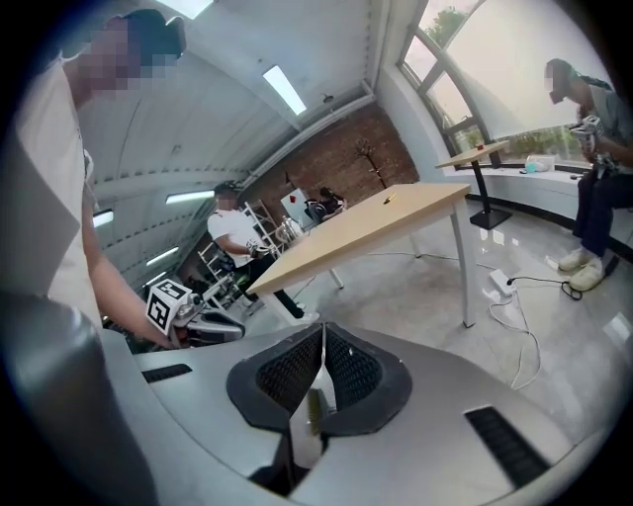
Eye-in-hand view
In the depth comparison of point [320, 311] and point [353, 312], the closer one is point [353, 312].
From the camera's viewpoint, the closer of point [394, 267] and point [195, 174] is point [394, 267].
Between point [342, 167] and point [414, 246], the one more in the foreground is point [414, 246].
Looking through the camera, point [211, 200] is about 3.22 metres away.
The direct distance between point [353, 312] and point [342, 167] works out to 3.16 metres.
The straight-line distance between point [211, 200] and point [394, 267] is 4.27 metres.
